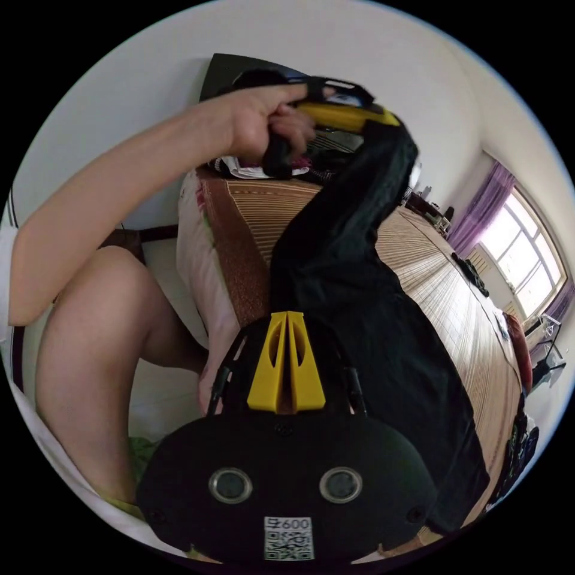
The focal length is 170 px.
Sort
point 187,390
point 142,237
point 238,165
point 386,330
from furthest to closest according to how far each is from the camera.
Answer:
point 142,237 → point 187,390 → point 238,165 → point 386,330

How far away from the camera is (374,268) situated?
13.59 inches

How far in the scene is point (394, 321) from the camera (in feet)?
0.939

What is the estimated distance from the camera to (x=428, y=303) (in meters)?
0.393

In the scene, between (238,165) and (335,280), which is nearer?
(335,280)

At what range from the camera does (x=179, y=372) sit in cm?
69.2

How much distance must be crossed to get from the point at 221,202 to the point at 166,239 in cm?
115.0

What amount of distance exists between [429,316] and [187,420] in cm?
99.7

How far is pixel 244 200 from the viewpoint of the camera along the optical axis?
41.4 centimetres

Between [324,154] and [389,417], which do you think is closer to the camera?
[389,417]

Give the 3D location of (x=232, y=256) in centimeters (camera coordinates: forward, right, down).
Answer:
(27.9, -8.8, -6.6)

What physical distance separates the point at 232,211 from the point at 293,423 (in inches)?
16.43

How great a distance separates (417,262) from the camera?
545mm

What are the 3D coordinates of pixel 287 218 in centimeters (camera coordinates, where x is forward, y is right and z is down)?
(41.7, 1.0, -19.8)

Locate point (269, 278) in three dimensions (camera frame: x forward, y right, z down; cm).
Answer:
(26.7, -2.2, -2.6)

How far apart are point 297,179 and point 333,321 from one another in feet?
2.553

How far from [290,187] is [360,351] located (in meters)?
0.615

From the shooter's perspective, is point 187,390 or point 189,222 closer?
point 189,222

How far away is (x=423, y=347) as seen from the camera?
0.264 metres

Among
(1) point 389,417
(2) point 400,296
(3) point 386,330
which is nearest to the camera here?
(1) point 389,417

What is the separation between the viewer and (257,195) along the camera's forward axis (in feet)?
1.512

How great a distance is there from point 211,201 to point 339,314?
40.2 cm

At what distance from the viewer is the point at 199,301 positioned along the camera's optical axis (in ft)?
1.024
